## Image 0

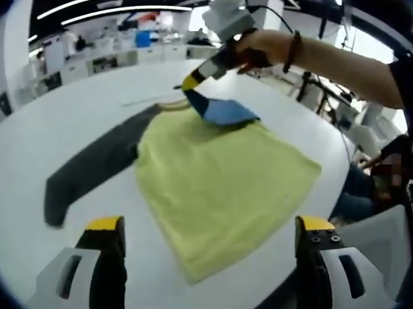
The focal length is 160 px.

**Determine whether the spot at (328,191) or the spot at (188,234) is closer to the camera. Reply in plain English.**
Should be the spot at (188,234).

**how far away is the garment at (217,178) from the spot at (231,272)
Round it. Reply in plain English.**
Roughly 16 cm.

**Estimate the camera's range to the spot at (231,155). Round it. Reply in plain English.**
It's roughly 31 cm from the lens.

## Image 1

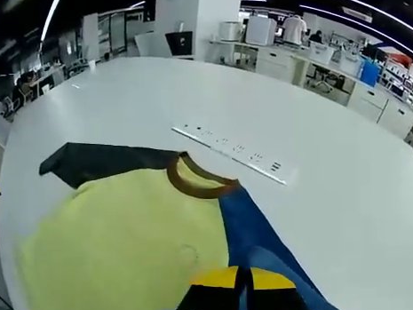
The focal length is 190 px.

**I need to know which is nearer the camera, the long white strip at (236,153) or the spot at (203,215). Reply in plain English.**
It's the spot at (203,215).

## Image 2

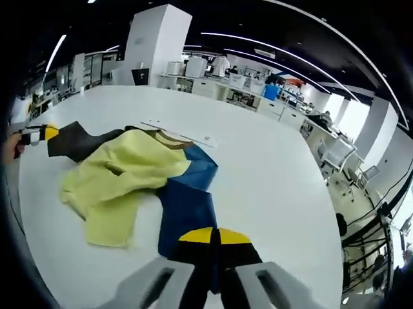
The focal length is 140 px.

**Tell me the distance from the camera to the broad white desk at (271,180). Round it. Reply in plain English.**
The camera is 33 cm from the broad white desk at (271,180).

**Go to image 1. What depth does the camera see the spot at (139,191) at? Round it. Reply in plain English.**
Roughly 30 cm from the viewpoint.

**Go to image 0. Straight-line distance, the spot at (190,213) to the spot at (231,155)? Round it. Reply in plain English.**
My estimate is 15 cm.

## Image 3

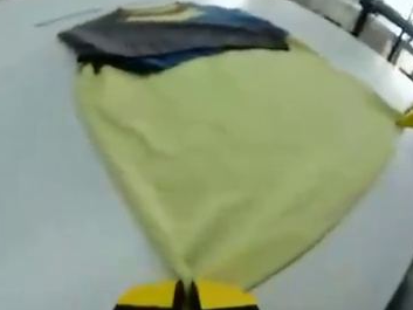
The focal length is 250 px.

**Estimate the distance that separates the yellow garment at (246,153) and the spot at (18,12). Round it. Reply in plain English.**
About 64 cm.

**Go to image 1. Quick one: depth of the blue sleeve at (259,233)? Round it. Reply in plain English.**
23 cm.

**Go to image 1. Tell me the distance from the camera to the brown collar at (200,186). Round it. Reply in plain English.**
It's about 30 cm away.

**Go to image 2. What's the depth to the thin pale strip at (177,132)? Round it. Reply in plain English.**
Estimated at 42 cm.

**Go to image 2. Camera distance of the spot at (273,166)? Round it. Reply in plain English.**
That's 39 cm.

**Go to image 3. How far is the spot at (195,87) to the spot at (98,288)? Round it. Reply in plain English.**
18 cm or so.

